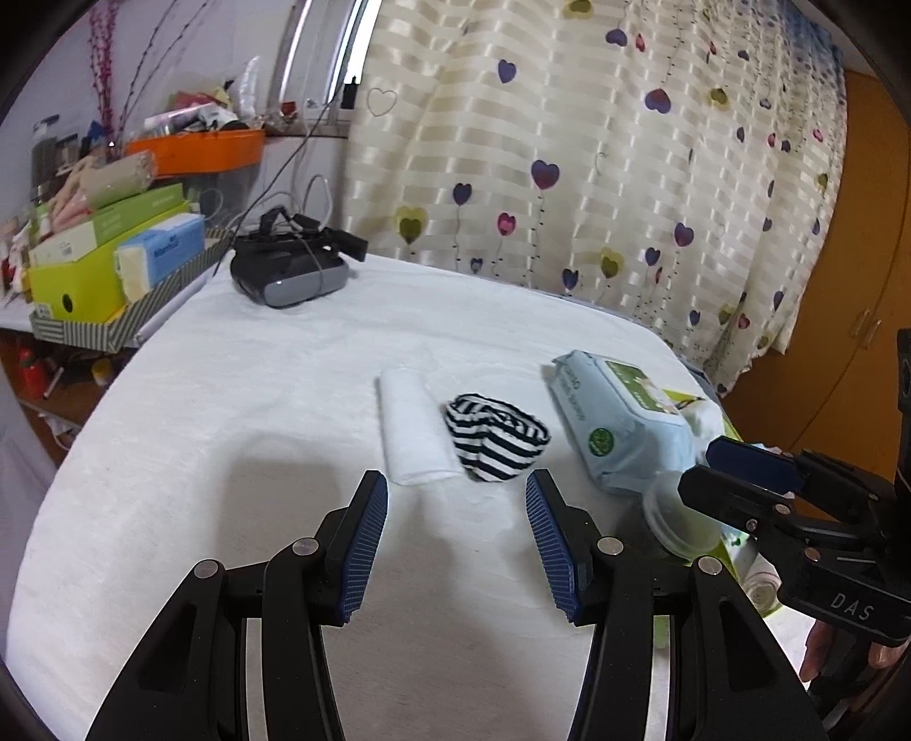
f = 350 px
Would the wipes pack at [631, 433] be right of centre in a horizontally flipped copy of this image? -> No
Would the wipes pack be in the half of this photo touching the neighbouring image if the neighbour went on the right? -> Yes
